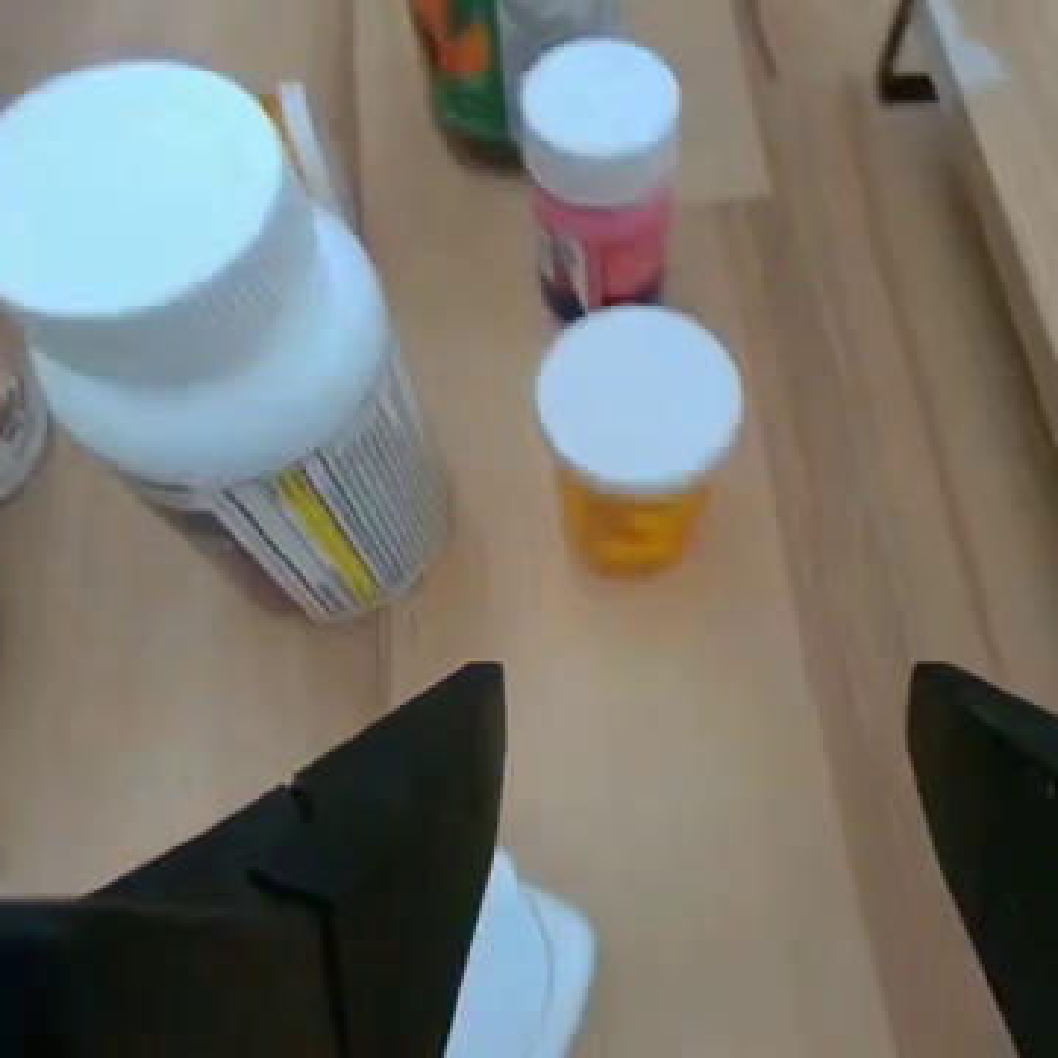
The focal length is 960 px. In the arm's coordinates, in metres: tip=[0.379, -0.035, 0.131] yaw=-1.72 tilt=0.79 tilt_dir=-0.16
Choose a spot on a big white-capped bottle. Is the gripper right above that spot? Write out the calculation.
Big white-capped bottle: pixel (180, 327)
Going straight down, the gripper lands at: (666, 845)
Gap right in the picture ≈ -0.080 m
Gap up in the picture ≈ 0.061 m
Picture right, in the arm's axes = (cos(yaw), sin(yaw)) = (cos(-1.72), sin(-1.72)) = (-0.149, -0.989)
Picture up, in the arm's axes = (-sin(yaw), cos(yaw)) = (0.989, -0.149)
Move = gap right × picture right + gap up × picture up = -0.080 × (-0.149, -0.989) + 0.061 × (0.989, -0.149) = (0.072, 0.070) m
New position = tip + move = (0.379, -0.035) + (0.072, 0.070) = (0.451, 0.035) m
Length of the move = √(0.072² + 0.070²) = 0.100 m
Lined up (within 0.02 m)? 0.100 ≥ 0.02, so no
